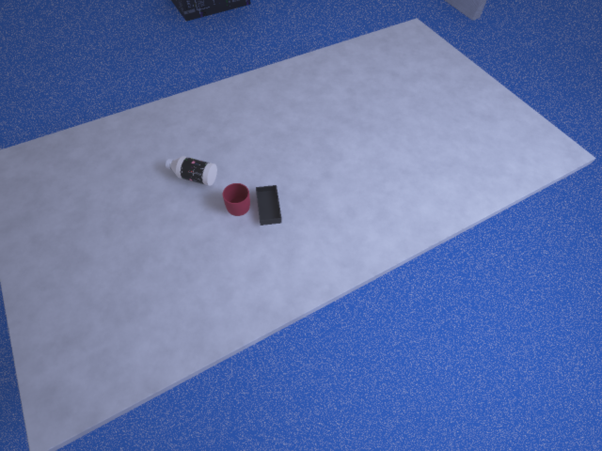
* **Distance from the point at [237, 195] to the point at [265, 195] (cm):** 8.2
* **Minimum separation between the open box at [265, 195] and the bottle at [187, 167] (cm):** 13.4
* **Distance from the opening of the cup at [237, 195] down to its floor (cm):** 6.1
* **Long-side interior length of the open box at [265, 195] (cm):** 11.6
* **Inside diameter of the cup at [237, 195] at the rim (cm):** 6.8
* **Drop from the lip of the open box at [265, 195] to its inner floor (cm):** 2.0
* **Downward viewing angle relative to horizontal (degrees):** 57
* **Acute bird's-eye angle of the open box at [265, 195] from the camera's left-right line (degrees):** 81
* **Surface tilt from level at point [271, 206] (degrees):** 0
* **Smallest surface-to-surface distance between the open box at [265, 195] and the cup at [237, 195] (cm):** 2.0
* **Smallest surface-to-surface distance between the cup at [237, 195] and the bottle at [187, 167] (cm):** 7.2
